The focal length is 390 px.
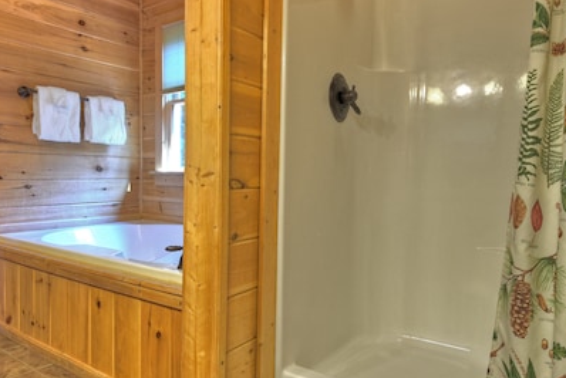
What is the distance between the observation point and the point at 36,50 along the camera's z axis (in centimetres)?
256

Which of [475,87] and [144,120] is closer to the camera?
[475,87]

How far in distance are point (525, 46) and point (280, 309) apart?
1.49 m

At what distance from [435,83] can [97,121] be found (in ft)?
7.62

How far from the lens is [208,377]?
1229mm

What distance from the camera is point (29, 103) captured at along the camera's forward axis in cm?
257

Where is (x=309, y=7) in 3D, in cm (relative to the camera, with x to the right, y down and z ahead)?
(10, -70, 145)

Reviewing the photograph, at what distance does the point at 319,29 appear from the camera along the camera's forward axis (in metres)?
1.52

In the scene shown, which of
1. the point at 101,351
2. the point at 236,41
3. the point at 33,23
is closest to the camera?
the point at 236,41

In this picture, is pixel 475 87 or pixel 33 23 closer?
pixel 475 87

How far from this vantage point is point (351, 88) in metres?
1.73

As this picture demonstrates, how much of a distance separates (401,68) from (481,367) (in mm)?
1428

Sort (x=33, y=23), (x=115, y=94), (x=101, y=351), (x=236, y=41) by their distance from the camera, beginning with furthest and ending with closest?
(x=115, y=94) → (x=33, y=23) → (x=101, y=351) → (x=236, y=41)

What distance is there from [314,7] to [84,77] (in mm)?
2093

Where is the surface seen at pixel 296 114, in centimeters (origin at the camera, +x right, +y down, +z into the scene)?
(5, -28, 142)

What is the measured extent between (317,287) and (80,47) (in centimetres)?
247

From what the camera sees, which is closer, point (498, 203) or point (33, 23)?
point (498, 203)

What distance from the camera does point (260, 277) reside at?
4.40 feet

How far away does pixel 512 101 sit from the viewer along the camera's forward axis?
1.67 meters

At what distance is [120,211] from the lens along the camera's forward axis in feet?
10.4

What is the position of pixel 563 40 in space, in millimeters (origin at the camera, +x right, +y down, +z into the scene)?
(693, -368, 918)

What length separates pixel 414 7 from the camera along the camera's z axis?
1880 millimetres

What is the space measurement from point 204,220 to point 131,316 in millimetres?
623
